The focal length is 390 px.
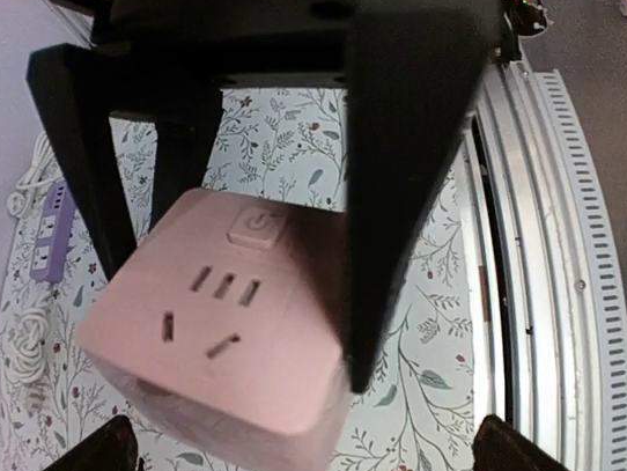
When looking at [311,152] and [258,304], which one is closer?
[258,304]

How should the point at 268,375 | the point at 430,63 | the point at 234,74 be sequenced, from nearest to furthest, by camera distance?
1. the point at 430,63
2. the point at 268,375
3. the point at 234,74

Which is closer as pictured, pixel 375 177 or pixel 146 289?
pixel 375 177

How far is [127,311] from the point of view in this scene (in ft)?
0.286

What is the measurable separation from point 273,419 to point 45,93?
0.318 ft

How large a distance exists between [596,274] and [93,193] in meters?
0.425

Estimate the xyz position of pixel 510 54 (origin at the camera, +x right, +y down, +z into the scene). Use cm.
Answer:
(26.2, -23.9, 44.2)

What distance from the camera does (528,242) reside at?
14.34 inches

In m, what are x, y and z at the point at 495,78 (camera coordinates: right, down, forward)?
(0.233, -0.201, 0.441)

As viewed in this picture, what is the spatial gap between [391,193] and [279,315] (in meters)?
0.039

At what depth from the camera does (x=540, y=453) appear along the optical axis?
0.069 m

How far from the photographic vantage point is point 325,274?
0.093 meters

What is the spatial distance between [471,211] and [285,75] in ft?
1.095

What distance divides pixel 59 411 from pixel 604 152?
2.504 feet

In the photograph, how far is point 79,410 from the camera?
0.413 metres

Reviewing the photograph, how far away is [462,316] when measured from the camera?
0.357 metres

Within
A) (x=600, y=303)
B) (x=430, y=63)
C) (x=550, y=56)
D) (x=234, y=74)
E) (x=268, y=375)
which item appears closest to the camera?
(x=430, y=63)

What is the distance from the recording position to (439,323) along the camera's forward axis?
0.360m

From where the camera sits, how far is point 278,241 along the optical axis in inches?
3.91

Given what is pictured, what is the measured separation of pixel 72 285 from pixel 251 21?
54.4 cm

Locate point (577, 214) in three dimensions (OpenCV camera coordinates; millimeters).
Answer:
(283, -23, 358)

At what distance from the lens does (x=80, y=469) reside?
6.3cm
